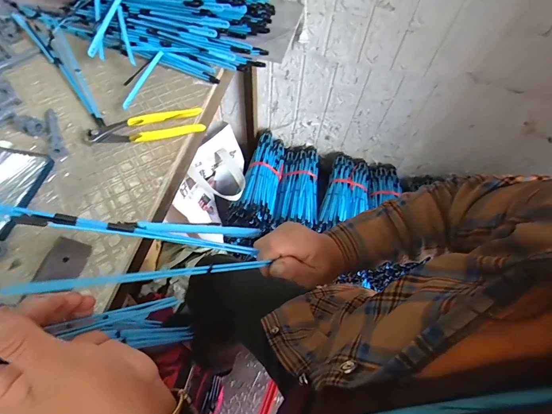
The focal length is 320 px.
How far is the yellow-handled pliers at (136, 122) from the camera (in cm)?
47.7
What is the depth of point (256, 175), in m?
0.885
